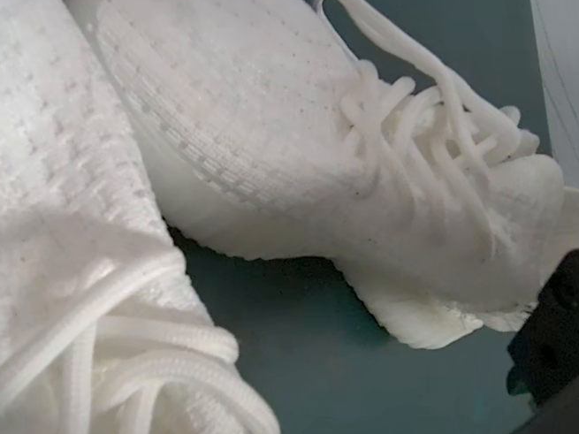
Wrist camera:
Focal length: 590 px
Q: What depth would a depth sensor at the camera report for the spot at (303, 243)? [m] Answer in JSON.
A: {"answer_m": 0.20}
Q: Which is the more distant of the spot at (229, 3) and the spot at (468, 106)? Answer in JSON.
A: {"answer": "spot at (468, 106)"}
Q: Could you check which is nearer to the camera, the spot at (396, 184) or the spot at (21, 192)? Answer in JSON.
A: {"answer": "spot at (21, 192)"}
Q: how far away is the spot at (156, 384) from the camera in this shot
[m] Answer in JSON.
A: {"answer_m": 0.10}
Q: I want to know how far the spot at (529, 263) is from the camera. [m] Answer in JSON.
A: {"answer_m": 0.22}
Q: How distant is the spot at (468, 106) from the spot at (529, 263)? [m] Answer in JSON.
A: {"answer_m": 0.06}
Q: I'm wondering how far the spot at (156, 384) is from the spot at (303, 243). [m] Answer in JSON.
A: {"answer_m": 0.10}
